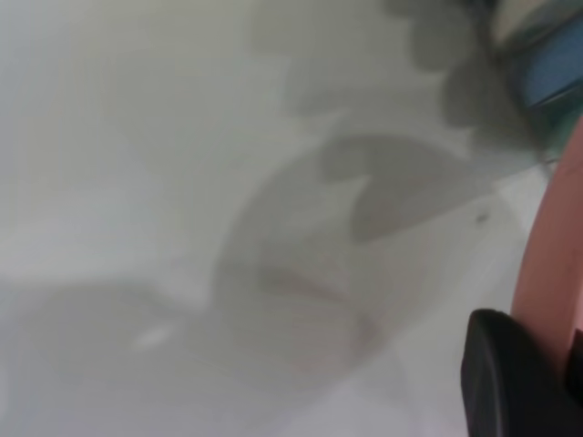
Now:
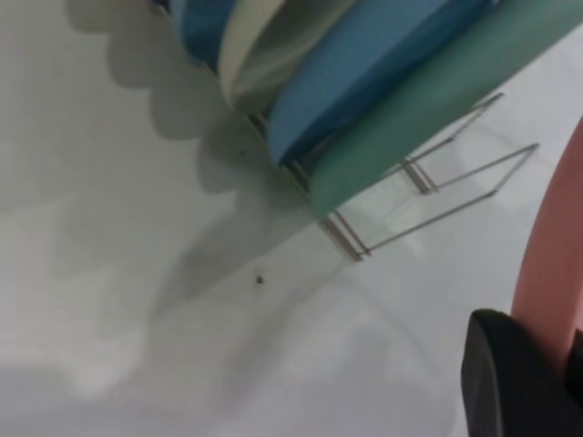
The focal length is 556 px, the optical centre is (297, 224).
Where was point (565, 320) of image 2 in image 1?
on the gripper
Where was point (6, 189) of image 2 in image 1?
[282, 122]
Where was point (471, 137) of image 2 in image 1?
out of view
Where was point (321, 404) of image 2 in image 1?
hidden
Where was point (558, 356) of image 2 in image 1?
on the gripper
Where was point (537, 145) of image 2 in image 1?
out of view
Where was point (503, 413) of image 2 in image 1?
on the gripper
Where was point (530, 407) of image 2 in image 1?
on the gripper
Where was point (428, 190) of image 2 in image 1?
out of view
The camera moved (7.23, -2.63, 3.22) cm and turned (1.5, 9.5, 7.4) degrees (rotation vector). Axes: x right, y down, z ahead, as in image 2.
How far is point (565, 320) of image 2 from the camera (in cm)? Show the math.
Match in image 1: it moves with the camera, so can't triangulate
Depth by eye ≈ 10.4 cm
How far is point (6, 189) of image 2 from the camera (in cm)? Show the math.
Match in image 1: (282, 122)
Lens distortion: small
Without the rotation = (282, 122) rotated by (-1.5, -9.5, -7.4) degrees = (177, 144)
Parallax in x = 177 − 6 = 171 px
Pixels from centre = 177 − 297 = -120 px
Depth = (focal length × move right − pixels from centre × move ahead) ÷ parallax = (556 × 7.23 − (-120) × 3.22) ÷ 171 = (4019.88 − (-386.4)) ÷ 171 = 4406.28 ÷ 171 = 25.8 cm
